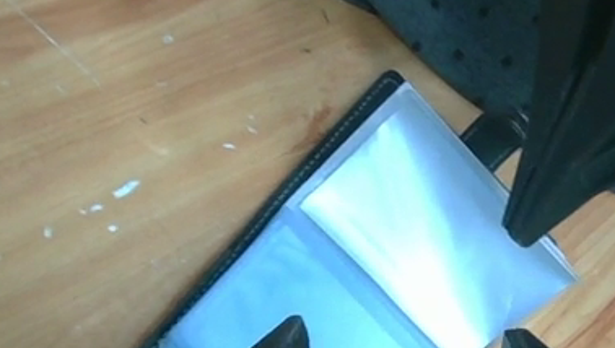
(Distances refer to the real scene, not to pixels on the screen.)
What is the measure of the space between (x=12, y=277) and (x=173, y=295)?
45mm

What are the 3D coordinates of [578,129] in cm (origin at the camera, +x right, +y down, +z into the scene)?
(7.3, -1.2, 18.4)

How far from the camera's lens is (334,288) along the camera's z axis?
23.9 cm

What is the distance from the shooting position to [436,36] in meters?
0.29

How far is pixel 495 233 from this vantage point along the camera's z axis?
0.867 ft

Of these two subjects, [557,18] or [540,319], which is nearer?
[557,18]

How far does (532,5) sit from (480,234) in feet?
0.34

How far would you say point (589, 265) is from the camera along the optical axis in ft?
1.04

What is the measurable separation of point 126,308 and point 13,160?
5.3 cm

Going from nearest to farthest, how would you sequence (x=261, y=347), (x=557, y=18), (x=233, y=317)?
(x=261, y=347)
(x=557, y=18)
(x=233, y=317)

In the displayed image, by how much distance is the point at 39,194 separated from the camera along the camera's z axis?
0.22 metres

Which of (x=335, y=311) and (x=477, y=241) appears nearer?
(x=335, y=311)

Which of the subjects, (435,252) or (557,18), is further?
(435,252)

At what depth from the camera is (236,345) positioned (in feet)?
0.71

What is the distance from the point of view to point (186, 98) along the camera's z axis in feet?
0.81

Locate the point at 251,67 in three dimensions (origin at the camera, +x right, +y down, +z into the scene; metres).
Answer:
(-0.019, -0.037, 0.261)

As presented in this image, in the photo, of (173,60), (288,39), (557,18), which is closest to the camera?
(557,18)

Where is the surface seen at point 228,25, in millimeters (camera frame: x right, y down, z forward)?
(-27, -52, 261)

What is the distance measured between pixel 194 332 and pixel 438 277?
0.317ft

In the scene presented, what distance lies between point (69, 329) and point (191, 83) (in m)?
0.09

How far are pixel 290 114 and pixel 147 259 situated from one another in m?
0.07

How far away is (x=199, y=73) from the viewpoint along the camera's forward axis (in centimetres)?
25.1

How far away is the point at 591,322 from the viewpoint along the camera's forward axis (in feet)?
1.01
